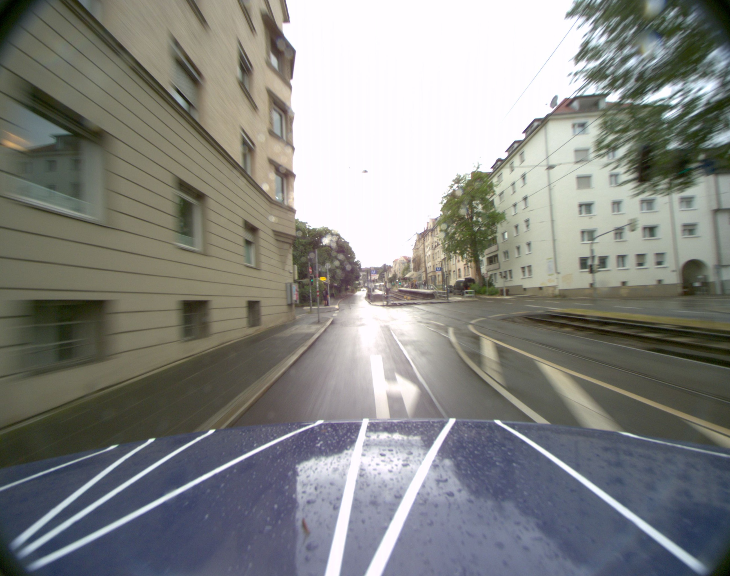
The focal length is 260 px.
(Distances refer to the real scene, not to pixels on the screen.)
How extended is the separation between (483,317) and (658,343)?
6.10 meters

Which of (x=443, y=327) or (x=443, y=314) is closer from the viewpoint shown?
(x=443, y=327)

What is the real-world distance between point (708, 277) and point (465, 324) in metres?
33.0

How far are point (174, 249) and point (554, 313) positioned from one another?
15.0 metres

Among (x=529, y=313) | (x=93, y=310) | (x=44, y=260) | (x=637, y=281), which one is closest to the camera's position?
(x=44, y=260)

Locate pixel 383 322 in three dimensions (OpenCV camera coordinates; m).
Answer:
(0.81, 1.53, 12.29)

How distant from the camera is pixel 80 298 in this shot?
368cm

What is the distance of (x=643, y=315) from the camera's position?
11106mm

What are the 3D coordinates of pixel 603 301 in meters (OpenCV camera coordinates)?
(23.23, 1.00, 25.16)

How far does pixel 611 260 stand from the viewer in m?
25.2

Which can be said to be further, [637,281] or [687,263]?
[687,263]

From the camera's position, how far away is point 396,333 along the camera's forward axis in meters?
9.08

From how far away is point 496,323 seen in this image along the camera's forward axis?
10.2 meters

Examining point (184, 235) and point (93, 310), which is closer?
point (93, 310)

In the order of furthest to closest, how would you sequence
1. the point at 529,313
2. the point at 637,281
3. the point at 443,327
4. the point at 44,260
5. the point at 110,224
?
the point at 637,281, the point at 529,313, the point at 443,327, the point at 110,224, the point at 44,260

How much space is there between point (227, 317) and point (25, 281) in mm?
4247

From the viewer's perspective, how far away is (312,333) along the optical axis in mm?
9240

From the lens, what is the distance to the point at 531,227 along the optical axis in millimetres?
29840

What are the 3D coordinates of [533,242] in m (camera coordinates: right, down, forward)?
(19.30, -5.56, 29.53)

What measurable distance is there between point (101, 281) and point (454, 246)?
38.9 metres

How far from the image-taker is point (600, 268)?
25.3m

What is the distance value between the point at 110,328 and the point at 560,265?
105 ft

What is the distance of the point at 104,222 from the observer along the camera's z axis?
13.5 ft
